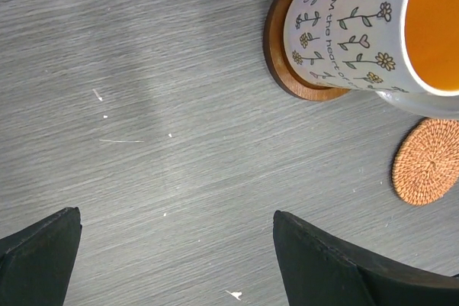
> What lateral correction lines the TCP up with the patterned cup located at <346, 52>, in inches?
Right by 4.2 in.
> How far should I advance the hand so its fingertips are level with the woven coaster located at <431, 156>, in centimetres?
16.0 cm.
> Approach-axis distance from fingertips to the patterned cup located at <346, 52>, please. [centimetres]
10.8 cm.
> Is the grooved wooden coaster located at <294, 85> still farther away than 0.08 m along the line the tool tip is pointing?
Yes.
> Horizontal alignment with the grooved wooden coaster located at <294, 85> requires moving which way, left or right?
Right.
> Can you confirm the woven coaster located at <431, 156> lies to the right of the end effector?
Yes.
